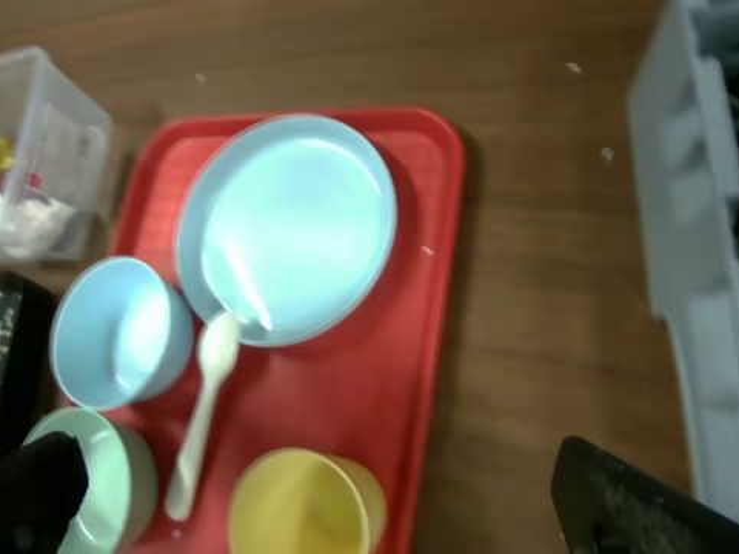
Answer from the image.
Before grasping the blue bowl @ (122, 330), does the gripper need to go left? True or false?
true
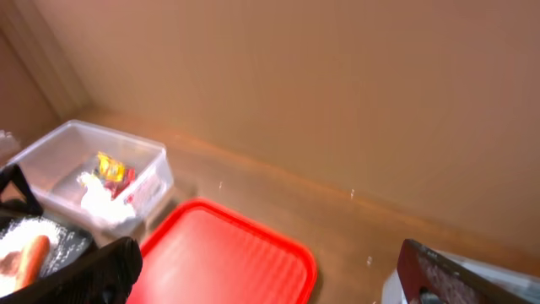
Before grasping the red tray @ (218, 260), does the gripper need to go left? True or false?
true
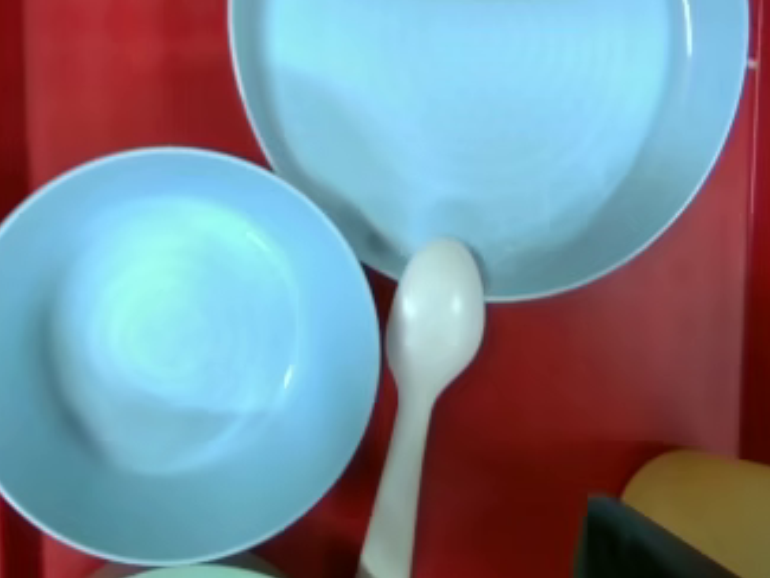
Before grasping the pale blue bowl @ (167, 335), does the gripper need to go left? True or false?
true
